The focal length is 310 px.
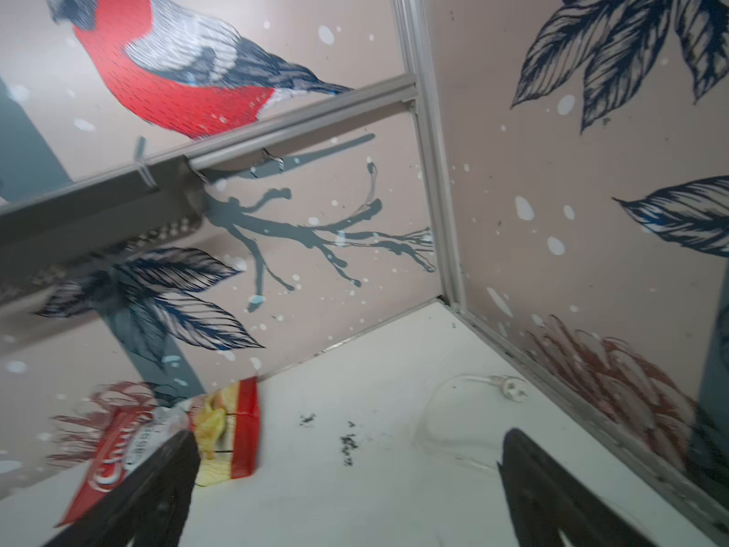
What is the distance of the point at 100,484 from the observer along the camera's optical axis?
17.24 inches

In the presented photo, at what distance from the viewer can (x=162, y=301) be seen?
1.795 feet

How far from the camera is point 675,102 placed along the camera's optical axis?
0.235 metres

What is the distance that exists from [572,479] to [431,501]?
36.2 cm

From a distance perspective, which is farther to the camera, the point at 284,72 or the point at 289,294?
the point at 289,294

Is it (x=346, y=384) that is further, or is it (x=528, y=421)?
(x=346, y=384)

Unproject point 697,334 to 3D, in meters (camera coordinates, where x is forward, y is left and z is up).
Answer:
(0.292, -0.299, -0.051)

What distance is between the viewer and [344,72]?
51.6 cm

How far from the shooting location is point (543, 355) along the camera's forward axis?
20.54 inches

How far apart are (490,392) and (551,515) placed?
43.9 centimetres

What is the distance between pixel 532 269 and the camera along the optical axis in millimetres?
460

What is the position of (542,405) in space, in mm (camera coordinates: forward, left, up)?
(438, -244, -169)

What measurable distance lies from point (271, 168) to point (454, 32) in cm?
33.9

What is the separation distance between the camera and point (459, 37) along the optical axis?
42.4 cm

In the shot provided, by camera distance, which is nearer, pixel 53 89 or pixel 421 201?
pixel 53 89

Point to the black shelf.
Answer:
(54, 223)

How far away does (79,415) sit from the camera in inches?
21.88

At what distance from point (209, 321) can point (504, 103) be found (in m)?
0.590
